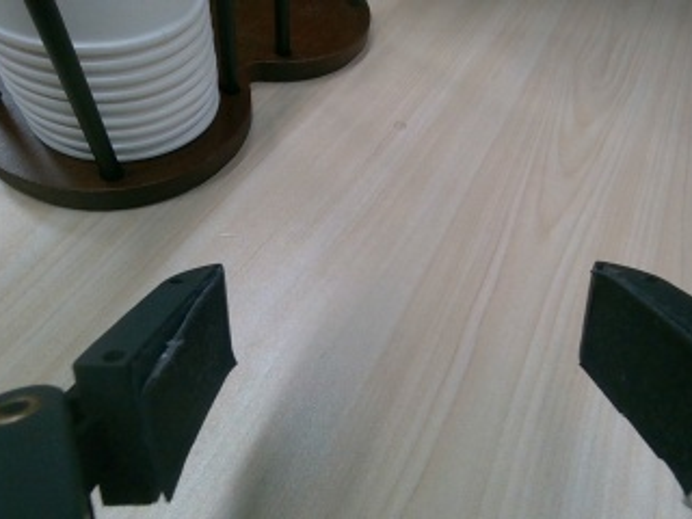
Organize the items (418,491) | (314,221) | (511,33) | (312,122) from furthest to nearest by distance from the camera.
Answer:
(511,33), (312,122), (314,221), (418,491)

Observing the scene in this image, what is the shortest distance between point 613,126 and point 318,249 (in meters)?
0.179

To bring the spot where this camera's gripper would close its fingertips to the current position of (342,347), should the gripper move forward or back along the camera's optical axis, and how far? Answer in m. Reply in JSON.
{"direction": "forward", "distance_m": 0.044}

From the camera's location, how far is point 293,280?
0.169 meters

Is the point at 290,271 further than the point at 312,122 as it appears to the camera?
No

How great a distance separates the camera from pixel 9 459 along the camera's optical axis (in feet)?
0.177

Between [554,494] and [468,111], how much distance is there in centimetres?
17.5

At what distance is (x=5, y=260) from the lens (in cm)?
15.9

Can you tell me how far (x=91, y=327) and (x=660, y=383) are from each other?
0.152 m

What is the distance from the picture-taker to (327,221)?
7.30 inches

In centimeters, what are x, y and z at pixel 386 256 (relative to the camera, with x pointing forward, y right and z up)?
(17.9, 1.5, 0.1)

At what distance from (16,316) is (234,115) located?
0.352 ft

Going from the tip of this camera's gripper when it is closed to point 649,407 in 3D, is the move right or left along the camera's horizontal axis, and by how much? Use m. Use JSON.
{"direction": "right", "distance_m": 0.035}

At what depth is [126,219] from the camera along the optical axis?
17.4cm

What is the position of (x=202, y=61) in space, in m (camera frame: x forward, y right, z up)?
(0.171, -0.052, 0.072)

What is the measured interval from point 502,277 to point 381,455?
8.3 cm

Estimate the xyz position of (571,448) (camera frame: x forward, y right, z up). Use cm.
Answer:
(14.7, 7.2, -6.0)

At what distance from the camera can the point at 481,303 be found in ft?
0.567

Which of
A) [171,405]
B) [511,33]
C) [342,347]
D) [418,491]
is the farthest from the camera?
[511,33]

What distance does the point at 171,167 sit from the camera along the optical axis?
177 millimetres

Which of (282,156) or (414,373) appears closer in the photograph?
(414,373)

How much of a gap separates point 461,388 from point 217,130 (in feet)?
0.444

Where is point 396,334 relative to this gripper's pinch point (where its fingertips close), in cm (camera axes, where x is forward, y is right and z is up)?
(4.9, 0.4, -1.8)

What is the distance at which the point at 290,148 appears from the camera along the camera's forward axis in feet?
0.674

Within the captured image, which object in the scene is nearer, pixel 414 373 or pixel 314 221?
pixel 414 373

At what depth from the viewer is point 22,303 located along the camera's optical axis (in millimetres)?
152

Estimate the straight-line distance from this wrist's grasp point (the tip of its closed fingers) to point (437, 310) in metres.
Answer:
0.060
